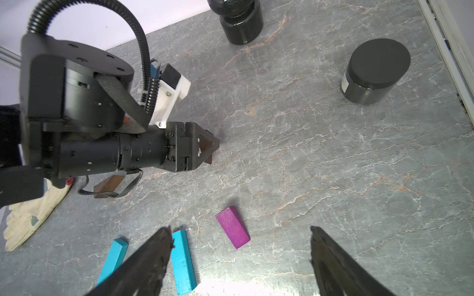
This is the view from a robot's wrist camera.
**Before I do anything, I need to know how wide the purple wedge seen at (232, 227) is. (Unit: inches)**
1.3 in.

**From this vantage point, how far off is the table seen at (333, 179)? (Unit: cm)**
26.5 cm.

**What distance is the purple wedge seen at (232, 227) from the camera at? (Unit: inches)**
10.9 in.

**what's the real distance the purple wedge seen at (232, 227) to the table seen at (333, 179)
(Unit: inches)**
7.0 in.

